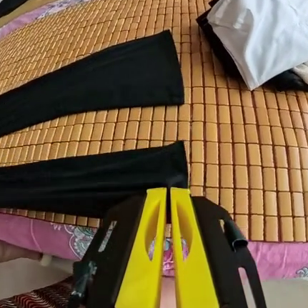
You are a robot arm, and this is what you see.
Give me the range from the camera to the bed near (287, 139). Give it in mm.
Around 293 millimeters.
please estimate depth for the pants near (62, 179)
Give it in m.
Around 0.334 meters.
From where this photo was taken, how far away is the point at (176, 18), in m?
Around 0.492 meters.
